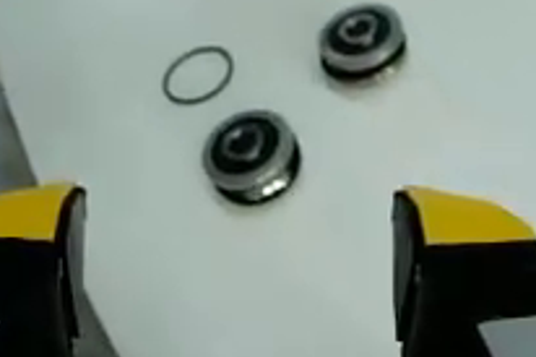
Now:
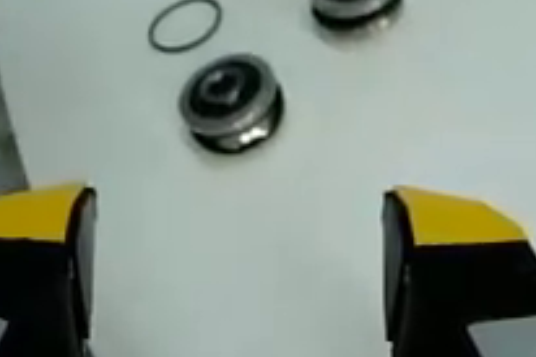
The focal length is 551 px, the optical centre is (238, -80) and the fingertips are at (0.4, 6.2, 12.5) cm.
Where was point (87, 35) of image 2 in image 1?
[99, 78]
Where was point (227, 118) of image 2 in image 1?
[249, 174]
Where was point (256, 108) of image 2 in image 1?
[276, 163]
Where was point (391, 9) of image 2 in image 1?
[397, 59]
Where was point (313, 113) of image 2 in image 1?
[328, 163]
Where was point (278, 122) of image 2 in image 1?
[296, 174]
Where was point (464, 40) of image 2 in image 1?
[468, 86]
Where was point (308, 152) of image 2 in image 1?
[325, 201]
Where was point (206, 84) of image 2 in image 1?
[227, 141]
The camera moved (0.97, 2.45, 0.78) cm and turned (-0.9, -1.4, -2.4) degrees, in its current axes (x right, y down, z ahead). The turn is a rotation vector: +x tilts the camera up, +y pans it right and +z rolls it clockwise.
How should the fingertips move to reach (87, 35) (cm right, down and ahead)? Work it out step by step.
Same point in image 1: (99, 78)
Lens distortion: too large to triangulate
Depth by eye ≈ 32.8 cm
Right of the camera ≈ -9.4 cm
Down from the camera ≈ 7.1 cm
From the fingertips = (right, down, depth) - fingertips = (-9.4, 7.1, 32.8) - (0.4, 6.2, 12.5) = (-9.8, 0.9, 20.3) cm
Between the fingers? no
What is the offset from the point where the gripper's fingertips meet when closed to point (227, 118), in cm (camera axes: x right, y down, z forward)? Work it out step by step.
Same point in image 1: (249, 174)
Lens distortion: too large to triangulate
Depth by eye ≈ 20.6 cm
Right of the camera ≈ -0.4 cm
Down from the camera ≈ 7.7 cm
From the fingertips = (right, down, depth) - fingertips = (-0.4, 7.7, 20.6) - (0.4, 6.2, 12.5) = (-0.8, 1.5, 8.1) cm
Between the fingers? no
